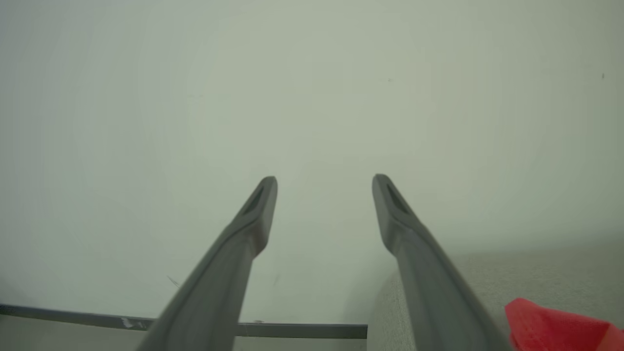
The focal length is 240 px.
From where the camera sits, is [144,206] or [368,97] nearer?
[368,97]

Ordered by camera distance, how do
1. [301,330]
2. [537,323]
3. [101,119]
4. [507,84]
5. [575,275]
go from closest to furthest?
1. [537,323]
2. [575,275]
3. [507,84]
4. [101,119]
5. [301,330]

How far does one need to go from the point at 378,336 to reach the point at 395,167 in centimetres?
25.1

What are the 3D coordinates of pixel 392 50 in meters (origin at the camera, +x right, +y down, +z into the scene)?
(0.114, -0.176, 0.341)

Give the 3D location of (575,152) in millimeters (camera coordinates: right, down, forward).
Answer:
(416, -35, 364)

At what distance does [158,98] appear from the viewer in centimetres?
40.6

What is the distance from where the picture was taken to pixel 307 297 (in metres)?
0.546

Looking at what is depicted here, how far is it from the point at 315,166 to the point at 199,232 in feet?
0.962

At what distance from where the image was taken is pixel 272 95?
1.266ft

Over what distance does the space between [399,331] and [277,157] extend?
1.008 ft

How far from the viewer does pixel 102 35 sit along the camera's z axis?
14.51 inches

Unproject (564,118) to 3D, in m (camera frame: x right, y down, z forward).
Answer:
(0.381, -0.085, 0.348)

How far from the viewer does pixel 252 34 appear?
352mm

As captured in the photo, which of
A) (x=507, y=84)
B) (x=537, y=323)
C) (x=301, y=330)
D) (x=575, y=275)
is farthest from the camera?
(x=301, y=330)

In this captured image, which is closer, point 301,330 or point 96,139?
point 96,139

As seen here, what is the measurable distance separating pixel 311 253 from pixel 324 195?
0.137 meters

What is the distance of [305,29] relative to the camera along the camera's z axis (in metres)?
0.342

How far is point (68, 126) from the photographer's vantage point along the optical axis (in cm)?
44.4

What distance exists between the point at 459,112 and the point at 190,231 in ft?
1.804

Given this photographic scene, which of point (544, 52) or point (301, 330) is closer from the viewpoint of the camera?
point (544, 52)

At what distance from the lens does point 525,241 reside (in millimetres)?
435

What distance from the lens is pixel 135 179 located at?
1.556 feet

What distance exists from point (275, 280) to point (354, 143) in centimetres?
35.5
